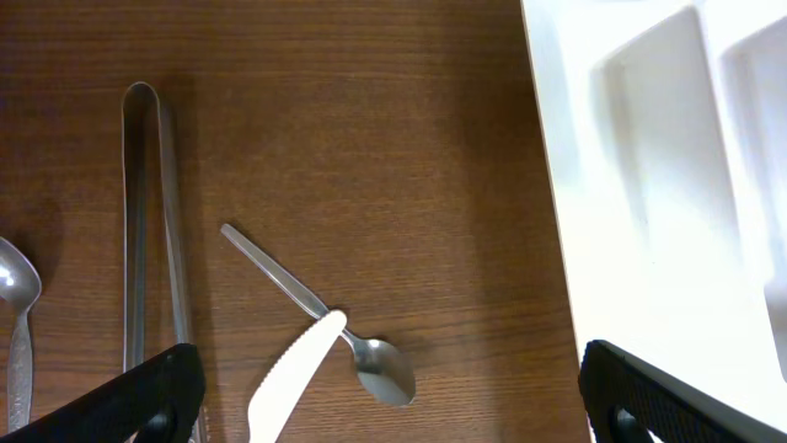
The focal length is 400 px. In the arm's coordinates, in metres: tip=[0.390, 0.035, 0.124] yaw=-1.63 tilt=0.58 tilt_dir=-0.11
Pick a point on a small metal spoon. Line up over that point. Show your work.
Small metal spoon: pixel (368, 362)
Where the gripper would land: (384, 309)
Offset right in the image ≈ -0.008 m
Offset up in the image ≈ -0.028 m
Image right, in the arm's axes = (cos(yaw), sin(yaw)) = (cos(-1.63), sin(-1.63)) = (-0.059, -0.998)
Image up, in the arm's axes = (-sin(yaw), cos(yaw)) = (0.998, -0.059)
Move = offset right * image right + offset up * image up = -0.008 * (-0.059, -0.998) + (-0.028) * (0.998, -0.059) = (-0.027, 0.010) m
New position = tip + move = (0.390, 0.035) + (-0.027, 0.010) = (0.363, 0.045) m
Length of the move = sqrt((-0.027)^2 + 0.010^2) = 0.029 m
Lined up before the move (within 0.02 m)? 0.029 >= 0.02, so no
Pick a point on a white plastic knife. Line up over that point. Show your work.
White plastic knife: pixel (289, 388)
Where the gripper would land: (384, 309)
Offset right in the image ≈ -0.052 m
Offset up in the image ≈ -0.042 m
Image right, in the arm's axes = (cos(yaw), sin(yaw)) = (cos(-1.63), sin(-1.63)) = (-0.059, -0.998)
Image up, in the arm's axes = (-sin(yaw), cos(yaw)) = (0.998, -0.059)
Move = offset right * image right + offset up * image up = -0.052 * (-0.059, -0.998) + (-0.042) * (0.998, -0.059) = (-0.039, 0.054) m
New position = tip + move = (0.390, 0.035) + (-0.039, 0.054) = (0.351, 0.089) m
Length of the move = sqrt((-0.039)^2 + 0.054^2) = 0.067 m
Lined up before the move (within 0.02 m)? 0.067 >= 0.02, so no
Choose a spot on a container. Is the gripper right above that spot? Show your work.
Container: pixel (651, 185)
Where the gripper would land: (384, 309)
Offset right in the image ≈ 0.156 m
Offset up in the image ≈ 0.074 m
Image right, in the arm's axes = (cos(yaw), sin(yaw)) = (cos(-1.63), sin(-1.63)) = (-0.059, -0.998)
Image up, in the arm's axes = (-sin(yaw), cos(yaw)) = (0.998, -0.059)
Move = offset right * image right + offset up * image up = 0.156 * (-0.059, -0.998) + 0.074 * (0.998, -0.059) = (0.065, -0.160) m
New position = tip + move = (0.390, 0.035) + (0.065, -0.160) = (0.455, -0.125) m
Length of the move = sqrt(0.065^2 + (-0.160)^2) = 0.173 m
Lined up (within 0.02 m)? 0.173 >= 0.02, so no
